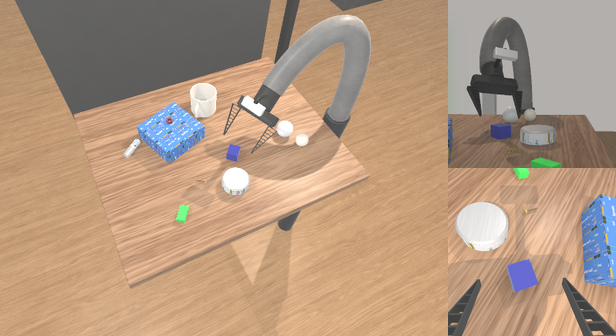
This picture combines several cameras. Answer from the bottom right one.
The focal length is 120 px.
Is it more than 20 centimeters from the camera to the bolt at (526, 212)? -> Yes
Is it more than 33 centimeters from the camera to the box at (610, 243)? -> No
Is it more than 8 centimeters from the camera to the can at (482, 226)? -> Yes
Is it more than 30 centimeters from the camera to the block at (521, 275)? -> No
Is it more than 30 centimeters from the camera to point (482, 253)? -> No
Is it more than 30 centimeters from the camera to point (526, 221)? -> No
